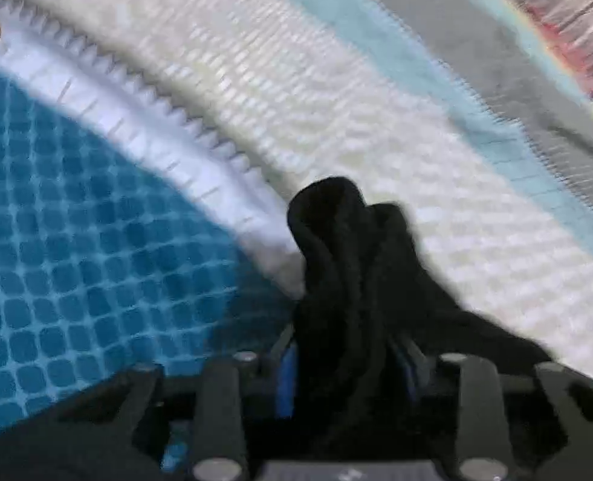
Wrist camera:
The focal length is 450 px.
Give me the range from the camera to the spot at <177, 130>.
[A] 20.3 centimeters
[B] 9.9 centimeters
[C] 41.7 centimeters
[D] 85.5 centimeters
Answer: A
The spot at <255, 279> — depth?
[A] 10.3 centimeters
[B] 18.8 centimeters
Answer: B
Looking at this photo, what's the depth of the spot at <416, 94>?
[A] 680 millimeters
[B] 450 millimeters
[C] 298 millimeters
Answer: B
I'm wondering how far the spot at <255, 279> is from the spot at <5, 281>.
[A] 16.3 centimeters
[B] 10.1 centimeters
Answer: B
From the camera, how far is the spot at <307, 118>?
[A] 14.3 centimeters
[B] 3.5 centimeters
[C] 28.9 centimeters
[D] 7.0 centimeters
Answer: C
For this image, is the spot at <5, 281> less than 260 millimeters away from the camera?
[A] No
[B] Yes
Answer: B
